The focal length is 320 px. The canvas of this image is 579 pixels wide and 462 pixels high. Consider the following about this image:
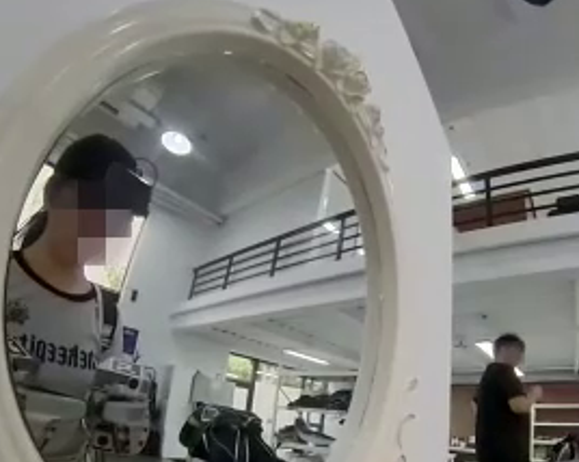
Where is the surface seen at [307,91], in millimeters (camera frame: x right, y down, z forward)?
(19, -193, 471)

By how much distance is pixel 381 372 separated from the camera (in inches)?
16.84

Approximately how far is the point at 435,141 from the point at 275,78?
690 millimetres

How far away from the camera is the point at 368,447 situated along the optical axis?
0.35 meters

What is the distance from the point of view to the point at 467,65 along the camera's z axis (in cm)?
307.9

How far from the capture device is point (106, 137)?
0.28 metres

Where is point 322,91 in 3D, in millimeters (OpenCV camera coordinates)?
(40, -200, 483)

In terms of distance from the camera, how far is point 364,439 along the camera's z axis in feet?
1.19

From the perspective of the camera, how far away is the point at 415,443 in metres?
0.44

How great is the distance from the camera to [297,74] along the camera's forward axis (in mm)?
451

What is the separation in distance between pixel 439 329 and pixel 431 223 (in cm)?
25.6

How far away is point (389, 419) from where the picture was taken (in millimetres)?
393

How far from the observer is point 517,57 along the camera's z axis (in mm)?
2777

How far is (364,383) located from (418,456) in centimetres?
20.1

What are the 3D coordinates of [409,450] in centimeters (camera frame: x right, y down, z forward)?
(18.5, 35.3, 42.1)
